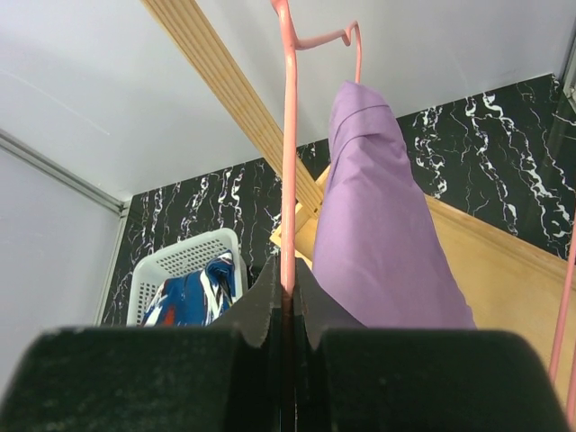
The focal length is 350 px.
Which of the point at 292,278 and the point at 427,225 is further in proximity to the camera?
the point at 427,225

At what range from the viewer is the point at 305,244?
736 mm

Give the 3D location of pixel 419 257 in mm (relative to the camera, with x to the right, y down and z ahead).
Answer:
(88, 26, 242)

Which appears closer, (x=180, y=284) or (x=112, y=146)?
(x=180, y=284)

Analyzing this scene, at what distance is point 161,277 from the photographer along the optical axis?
2.611 ft

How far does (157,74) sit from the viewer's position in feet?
2.257

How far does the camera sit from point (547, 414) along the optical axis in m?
0.029

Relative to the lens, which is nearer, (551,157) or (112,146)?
(551,157)

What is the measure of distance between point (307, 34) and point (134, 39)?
1.010 feet

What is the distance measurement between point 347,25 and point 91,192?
839 millimetres

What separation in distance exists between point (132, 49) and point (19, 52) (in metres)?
0.210

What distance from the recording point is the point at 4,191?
819mm

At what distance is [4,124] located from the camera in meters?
0.804

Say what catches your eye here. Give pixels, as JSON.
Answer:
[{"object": "pink hanger", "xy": [289, 135]}]

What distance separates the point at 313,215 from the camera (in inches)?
29.42

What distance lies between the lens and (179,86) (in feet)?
2.347

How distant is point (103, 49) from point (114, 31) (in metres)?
0.048

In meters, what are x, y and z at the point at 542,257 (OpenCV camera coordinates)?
(0.371, 0.056, 0.516)
